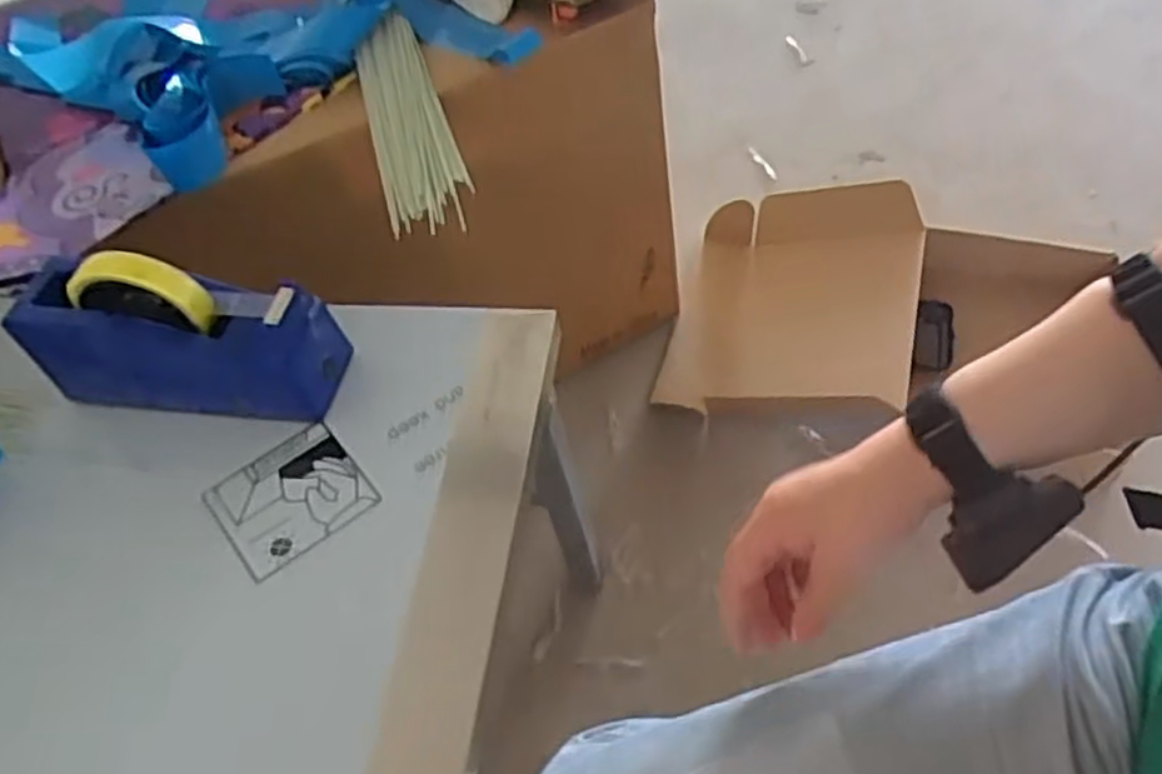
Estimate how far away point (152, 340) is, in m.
0.615
